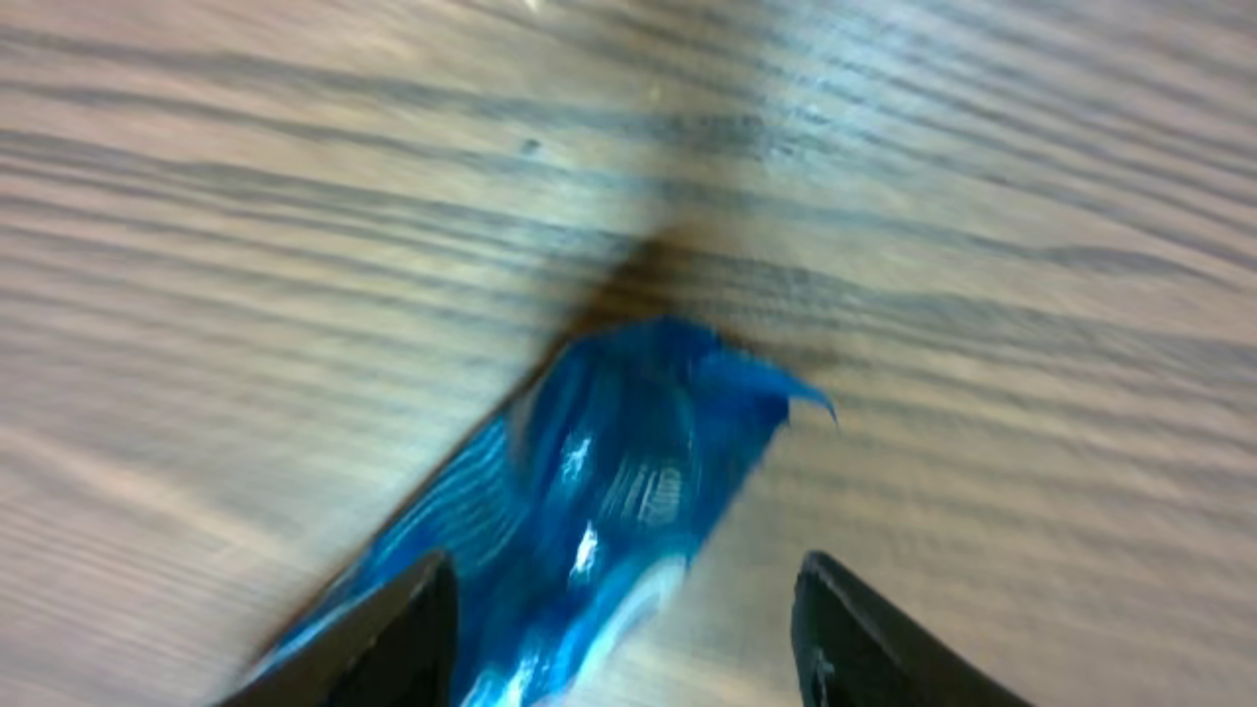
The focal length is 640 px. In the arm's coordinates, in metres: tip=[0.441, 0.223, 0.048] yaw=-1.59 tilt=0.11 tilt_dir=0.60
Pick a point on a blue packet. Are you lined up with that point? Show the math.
Blue packet: pixel (574, 503)
Going straight down, the gripper lands at: (632, 487)
Gap right in the image ≈ -0.011 m
Gap up in the image ≈ -0.004 m
Image right, in the arm's axes = (cos(yaw), sin(yaw)) = (cos(-1.59), sin(-1.59)) = (-0.019, -1.000)
Image up, in the arm's axes = (-sin(yaw), cos(yaw)) = (1.000, -0.019)
Move = gap right × image right + gap up × image up = -0.011 × (-0.019, -1.000) + (-0.004) × (1.000, -0.019) = (-0.004, 0.011) m
Target = tip + move = (0.441, 0.223) + (-0.004, 0.011) = (0.437, 0.234) m
Distance to move = √((-0.004)² + 0.011²) = 0.012 m
Lined up (within 0.02 m)? 0.012 < 0.02, so yes
